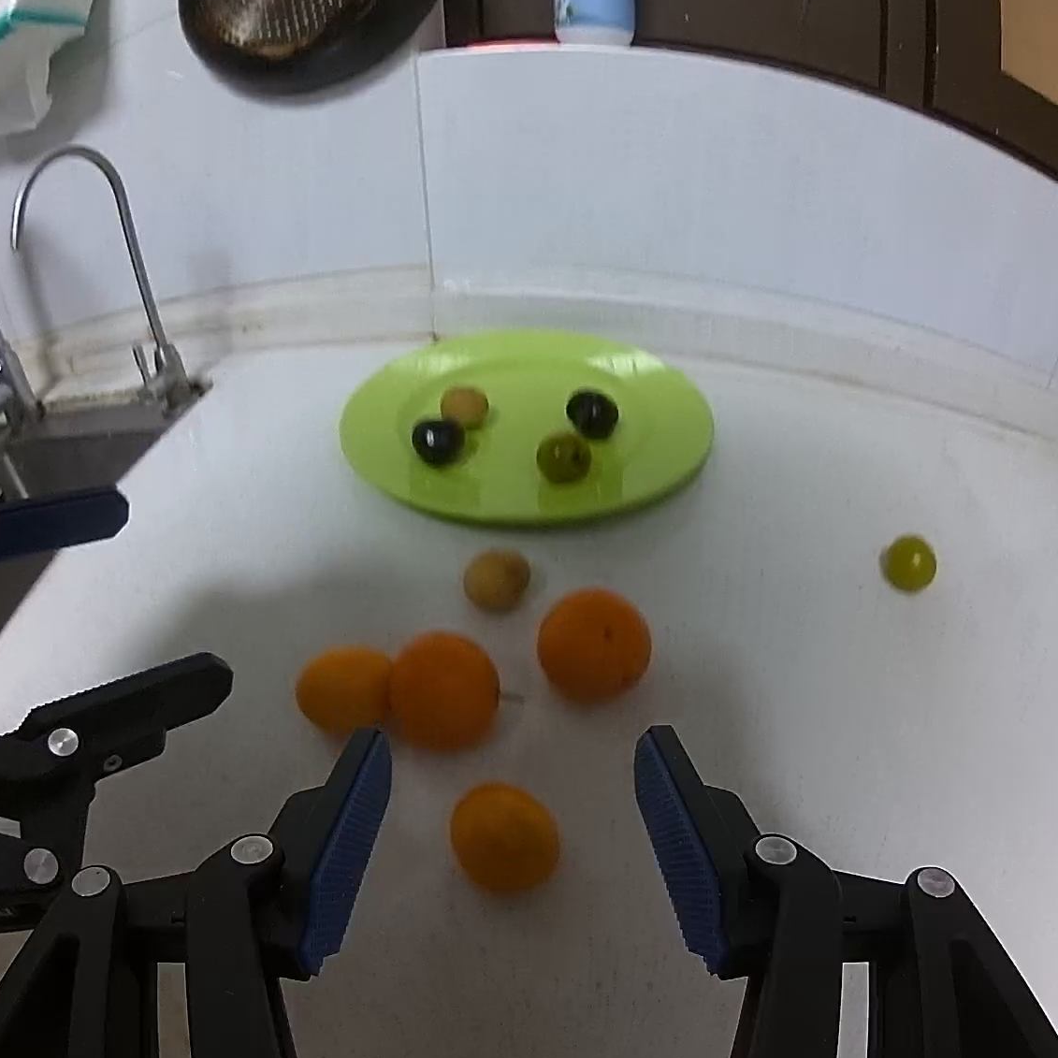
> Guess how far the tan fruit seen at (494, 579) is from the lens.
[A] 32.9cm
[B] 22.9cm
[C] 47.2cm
B
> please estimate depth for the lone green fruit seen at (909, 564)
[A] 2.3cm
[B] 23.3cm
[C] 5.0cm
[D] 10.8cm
B
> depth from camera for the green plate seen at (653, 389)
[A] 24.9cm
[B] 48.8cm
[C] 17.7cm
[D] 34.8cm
D
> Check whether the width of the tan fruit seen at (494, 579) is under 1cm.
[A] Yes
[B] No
B
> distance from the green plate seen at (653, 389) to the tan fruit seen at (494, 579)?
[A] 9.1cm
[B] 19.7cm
B
